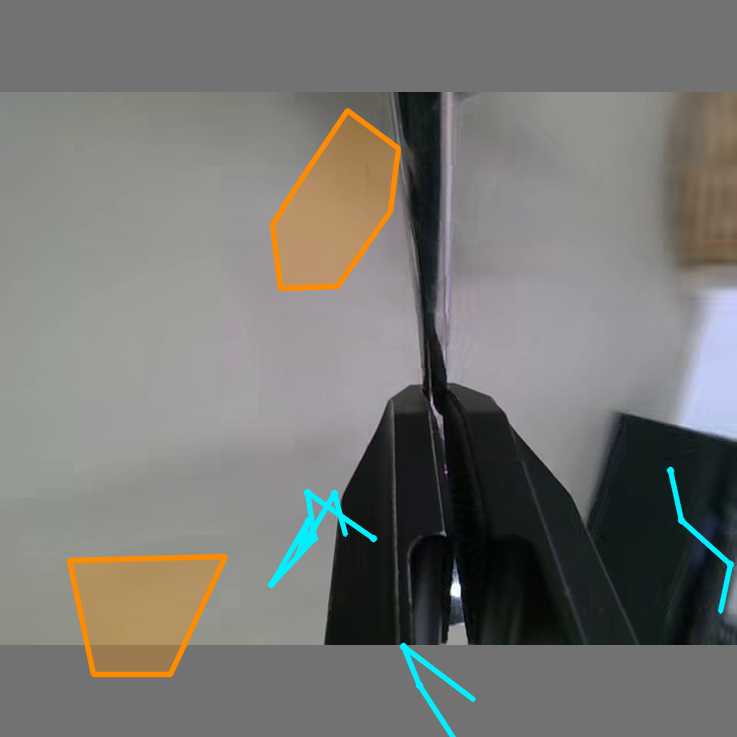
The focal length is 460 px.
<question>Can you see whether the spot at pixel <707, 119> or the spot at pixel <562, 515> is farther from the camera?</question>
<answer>The spot at pixel <707, 119> is further.</answer>
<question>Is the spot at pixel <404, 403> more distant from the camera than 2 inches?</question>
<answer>yes</answer>
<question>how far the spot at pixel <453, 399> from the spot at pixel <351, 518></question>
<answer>Roughly 1.2 inches in a straight line.</answer>
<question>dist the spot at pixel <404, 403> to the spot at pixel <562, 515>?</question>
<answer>Straight line: 1.3 inches.</answer>
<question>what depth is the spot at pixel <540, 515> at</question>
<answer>Roughly 2.4 inches.</answer>
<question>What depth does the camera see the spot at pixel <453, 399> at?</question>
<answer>About 3.2 inches from the camera.</answer>
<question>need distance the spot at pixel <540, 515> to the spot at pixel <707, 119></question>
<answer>16.1 inches</answer>
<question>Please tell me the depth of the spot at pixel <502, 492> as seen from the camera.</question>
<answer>2.5 inches from the camera.</answer>
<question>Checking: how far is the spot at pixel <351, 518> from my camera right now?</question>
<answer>Roughly 2.5 inches from the viewpoint.</answer>
